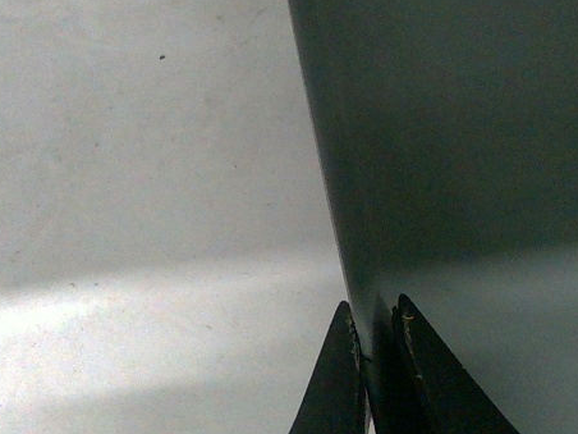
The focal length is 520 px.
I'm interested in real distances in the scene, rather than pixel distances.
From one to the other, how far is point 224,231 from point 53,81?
0.12 m

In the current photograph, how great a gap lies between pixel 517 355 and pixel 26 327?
0.528ft

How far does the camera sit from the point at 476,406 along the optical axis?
69 millimetres

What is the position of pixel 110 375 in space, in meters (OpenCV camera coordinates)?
(-0.058, 0.052, 0.174)

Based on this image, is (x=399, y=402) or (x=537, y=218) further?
(x=537, y=218)

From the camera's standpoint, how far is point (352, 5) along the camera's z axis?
15.2 cm

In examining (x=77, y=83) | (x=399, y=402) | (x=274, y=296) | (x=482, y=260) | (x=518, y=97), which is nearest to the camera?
(x=399, y=402)

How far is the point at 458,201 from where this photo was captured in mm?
120

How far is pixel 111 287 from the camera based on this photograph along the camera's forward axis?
19.0 centimetres

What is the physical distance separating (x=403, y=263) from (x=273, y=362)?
7.0cm

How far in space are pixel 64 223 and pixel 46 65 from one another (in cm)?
9.6

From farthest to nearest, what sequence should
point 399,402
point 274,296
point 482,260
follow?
point 274,296
point 482,260
point 399,402

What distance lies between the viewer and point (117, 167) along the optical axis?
215mm

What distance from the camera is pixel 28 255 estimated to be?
201 millimetres

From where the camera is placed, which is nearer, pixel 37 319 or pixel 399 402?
pixel 399 402

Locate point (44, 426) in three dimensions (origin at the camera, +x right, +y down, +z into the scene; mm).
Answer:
(-77, 66, 169)

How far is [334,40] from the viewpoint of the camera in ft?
0.48

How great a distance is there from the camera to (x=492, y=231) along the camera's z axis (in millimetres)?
115

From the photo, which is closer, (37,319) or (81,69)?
(37,319)

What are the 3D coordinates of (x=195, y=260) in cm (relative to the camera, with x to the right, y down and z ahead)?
(-3.4, 1.5, 19.1)

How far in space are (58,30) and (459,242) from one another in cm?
24.3

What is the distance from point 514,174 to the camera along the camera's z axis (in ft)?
0.40
